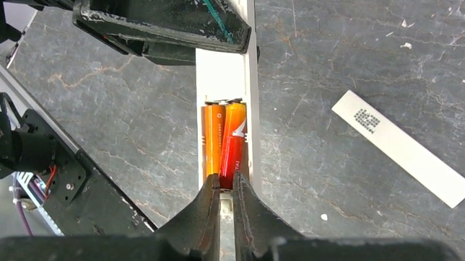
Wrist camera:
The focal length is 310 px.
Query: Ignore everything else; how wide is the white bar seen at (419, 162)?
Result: 2.9 centimetres
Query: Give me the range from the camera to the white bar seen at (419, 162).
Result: 30.9 centimetres
